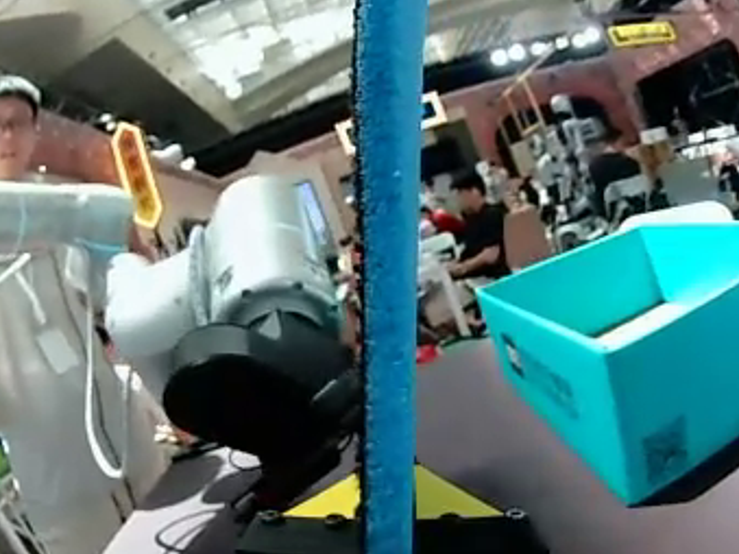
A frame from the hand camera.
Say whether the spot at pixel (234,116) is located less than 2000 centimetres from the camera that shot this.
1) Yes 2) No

1) Yes

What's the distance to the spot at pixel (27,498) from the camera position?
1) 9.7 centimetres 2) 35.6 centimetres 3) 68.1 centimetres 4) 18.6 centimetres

3) 68.1 centimetres

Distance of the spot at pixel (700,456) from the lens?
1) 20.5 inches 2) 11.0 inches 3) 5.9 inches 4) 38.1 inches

2) 11.0 inches

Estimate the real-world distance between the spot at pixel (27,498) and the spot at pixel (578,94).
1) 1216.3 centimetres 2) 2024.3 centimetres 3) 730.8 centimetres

3) 730.8 centimetres

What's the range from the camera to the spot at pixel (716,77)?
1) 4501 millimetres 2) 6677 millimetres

1) 4501 millimetres

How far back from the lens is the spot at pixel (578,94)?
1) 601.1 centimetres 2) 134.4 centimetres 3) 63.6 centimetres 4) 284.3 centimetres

1) 601.1 centimetres

